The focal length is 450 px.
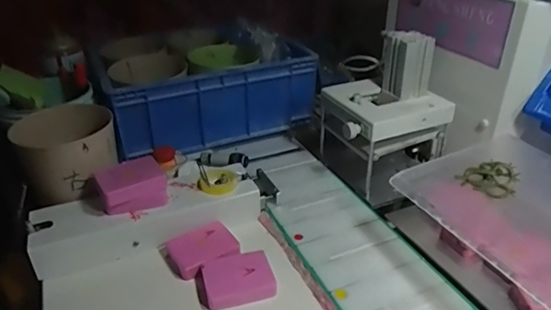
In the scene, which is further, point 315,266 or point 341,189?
point 341,189

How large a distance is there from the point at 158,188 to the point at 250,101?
0.251 meters

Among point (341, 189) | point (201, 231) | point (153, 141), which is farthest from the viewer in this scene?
point (153, 141)

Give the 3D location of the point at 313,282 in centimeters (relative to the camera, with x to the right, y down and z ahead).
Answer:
(3.9, 13.2, 46.5)

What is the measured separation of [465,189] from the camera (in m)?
0.435

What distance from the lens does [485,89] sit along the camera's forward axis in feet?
2.038

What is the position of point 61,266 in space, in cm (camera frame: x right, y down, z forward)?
(-22.6, 11.7, 47.4)

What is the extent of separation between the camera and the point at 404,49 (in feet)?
1.825

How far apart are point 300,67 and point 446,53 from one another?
0.217 meters

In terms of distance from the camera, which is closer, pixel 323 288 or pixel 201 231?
pixel 323 288

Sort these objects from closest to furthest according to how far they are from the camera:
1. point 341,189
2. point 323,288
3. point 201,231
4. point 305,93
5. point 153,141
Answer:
point 323,288
point 201,231
point 341,189
point 153,141
point 305,93

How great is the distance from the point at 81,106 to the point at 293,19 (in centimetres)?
89.8

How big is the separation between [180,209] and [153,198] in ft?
0.109

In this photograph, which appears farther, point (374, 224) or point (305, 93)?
point (305, 93)

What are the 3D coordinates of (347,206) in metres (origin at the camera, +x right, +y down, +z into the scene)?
(0.089, 0.064, 0.558)

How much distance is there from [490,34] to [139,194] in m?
0.449

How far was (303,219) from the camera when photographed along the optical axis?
543 mm

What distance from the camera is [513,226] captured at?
418 millimetres

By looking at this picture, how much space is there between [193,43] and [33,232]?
1.476 feet

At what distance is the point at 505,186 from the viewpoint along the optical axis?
1.404 feet

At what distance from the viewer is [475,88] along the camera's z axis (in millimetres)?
625

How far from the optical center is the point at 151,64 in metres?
0.736

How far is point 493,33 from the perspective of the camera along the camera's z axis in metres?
0.530
